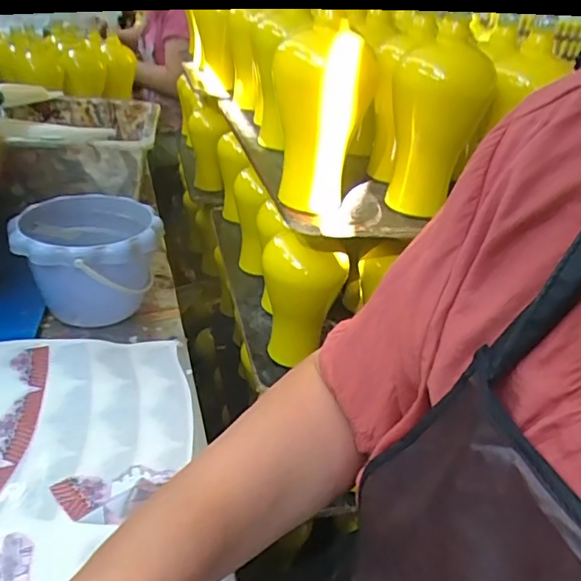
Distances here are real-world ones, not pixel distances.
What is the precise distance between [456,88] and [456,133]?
0.04 metres

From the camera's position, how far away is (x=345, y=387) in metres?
0.35

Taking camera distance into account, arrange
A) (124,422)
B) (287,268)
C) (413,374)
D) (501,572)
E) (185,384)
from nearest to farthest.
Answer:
(501,572)
(413,374)
(124,422)
(185,384)
(287,268)

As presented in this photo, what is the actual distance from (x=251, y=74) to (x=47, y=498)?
32.96 inches

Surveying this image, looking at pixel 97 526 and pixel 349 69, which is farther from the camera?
pixel 349 69

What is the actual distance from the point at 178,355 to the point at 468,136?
0.39 metres

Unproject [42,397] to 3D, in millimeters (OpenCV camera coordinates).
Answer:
(-232, 99, 503)

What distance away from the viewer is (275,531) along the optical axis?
1.083 feet

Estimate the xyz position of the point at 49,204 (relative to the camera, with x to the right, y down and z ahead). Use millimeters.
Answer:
(-284, -101, 636)

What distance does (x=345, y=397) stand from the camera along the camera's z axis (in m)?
0.35

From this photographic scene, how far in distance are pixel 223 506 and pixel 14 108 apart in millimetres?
1006

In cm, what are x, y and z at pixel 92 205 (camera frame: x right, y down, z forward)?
(-24.5, -10.5, 66.8)

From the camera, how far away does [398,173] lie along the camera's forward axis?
594 mm

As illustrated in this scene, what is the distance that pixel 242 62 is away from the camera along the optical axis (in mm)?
986

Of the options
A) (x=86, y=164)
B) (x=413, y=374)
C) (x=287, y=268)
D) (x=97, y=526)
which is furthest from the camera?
(x=86, y=164)

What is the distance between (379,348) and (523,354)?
11.0cm

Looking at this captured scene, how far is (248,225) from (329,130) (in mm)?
382

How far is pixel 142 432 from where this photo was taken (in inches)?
19.15

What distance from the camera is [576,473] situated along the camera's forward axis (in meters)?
0.20

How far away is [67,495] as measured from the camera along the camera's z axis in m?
0.42

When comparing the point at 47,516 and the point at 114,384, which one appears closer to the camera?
the point at 47,516

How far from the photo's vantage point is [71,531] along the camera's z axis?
394 mm

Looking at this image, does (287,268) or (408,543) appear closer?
(408,543)
